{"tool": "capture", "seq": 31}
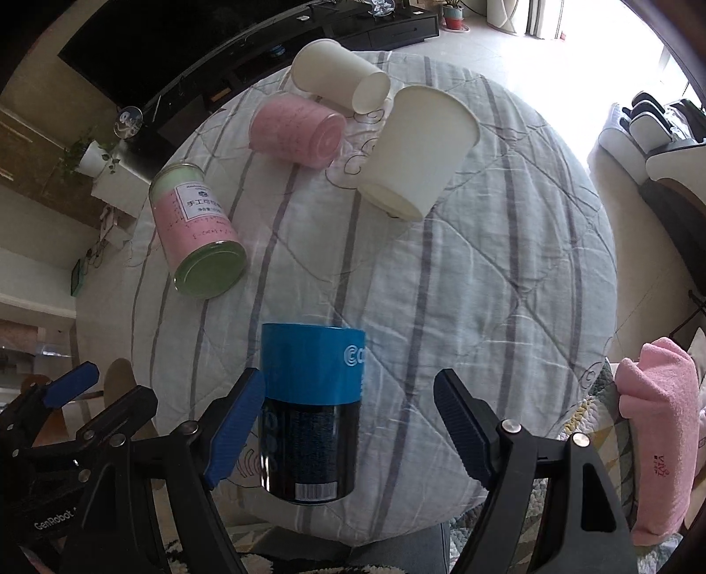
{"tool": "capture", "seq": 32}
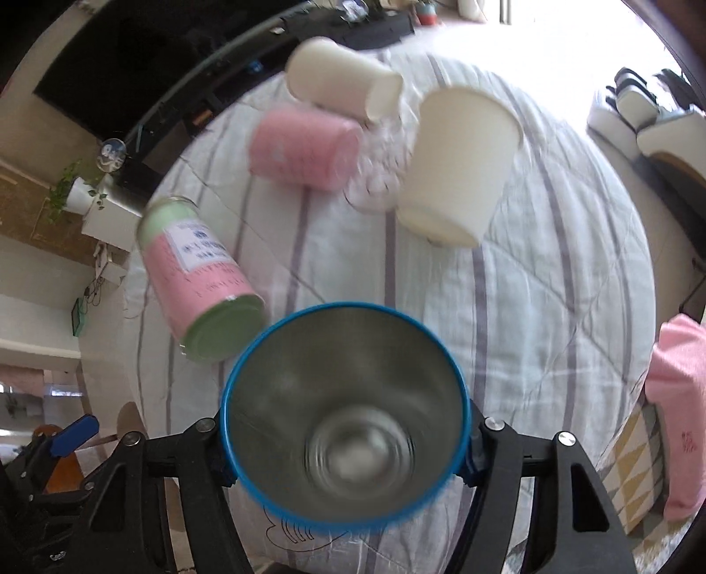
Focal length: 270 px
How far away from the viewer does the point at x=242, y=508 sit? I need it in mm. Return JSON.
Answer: {"estimate_mm": 171}
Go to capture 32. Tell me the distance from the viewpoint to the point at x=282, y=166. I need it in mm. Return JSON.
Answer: {"estimate_mm": 172}
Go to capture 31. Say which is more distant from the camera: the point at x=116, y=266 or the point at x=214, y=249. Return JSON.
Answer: {"estimate": "point at x=116, y=266"}
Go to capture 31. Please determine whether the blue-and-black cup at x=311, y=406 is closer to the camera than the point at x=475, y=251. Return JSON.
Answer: {"estimate": true}
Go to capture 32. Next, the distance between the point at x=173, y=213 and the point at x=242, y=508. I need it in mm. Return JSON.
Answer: {"estimate_mm": 253}
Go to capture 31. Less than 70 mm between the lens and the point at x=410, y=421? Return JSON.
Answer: {"estimate": false}
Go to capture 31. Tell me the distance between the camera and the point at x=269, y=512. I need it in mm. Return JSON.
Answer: {"estimate_mm": 186}
